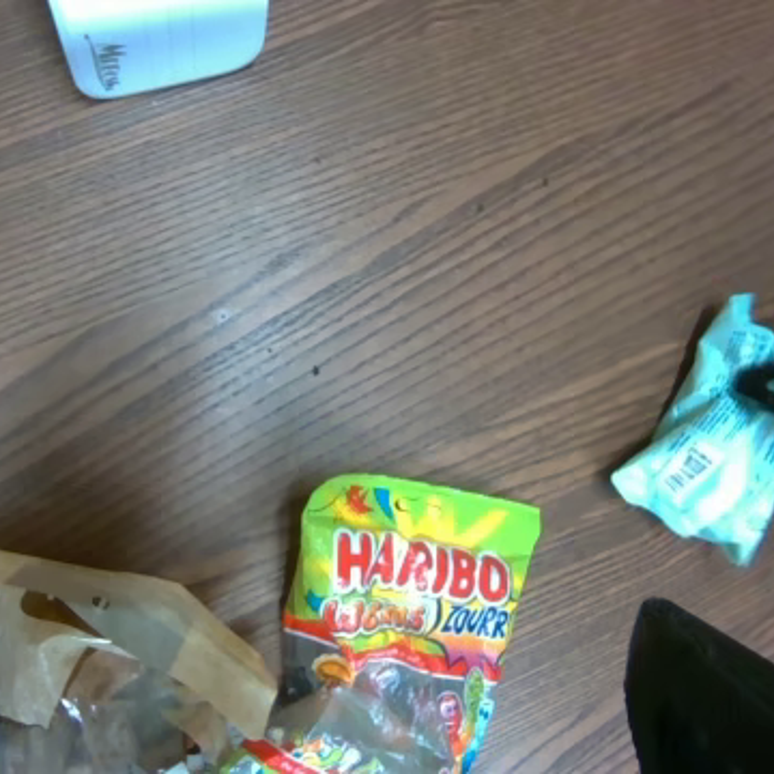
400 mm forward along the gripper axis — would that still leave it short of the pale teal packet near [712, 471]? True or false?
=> False
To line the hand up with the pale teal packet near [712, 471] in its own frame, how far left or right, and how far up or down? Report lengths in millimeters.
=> Right by 210 mm and down by 121 mm
